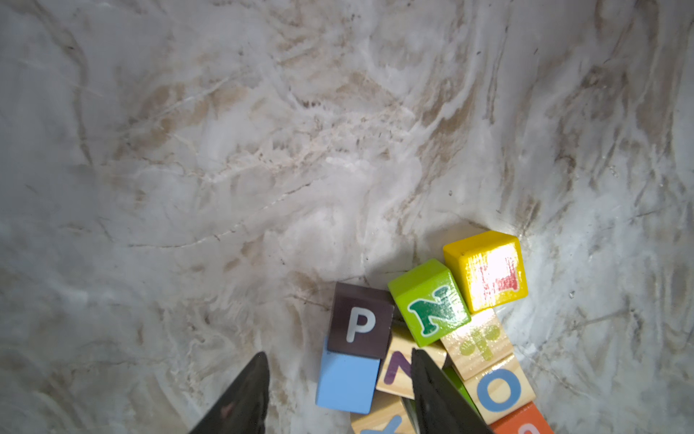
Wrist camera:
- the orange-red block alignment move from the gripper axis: Right by 99 millimeters / down by 59 millimeters.
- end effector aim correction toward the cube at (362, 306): Right by 10 millimeters / up by 0 millimeters.
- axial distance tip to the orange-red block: 10 millimeters.
